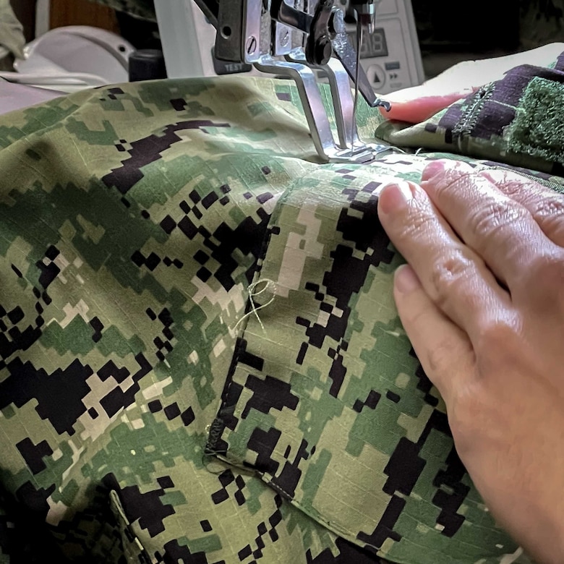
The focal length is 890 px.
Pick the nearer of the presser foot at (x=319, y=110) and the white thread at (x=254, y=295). white thread
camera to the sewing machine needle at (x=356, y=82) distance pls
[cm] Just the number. 26
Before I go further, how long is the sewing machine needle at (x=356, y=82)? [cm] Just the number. 4
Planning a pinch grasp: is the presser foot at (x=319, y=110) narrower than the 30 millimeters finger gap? yes
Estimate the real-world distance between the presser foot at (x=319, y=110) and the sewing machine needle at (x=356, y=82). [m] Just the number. 0.02
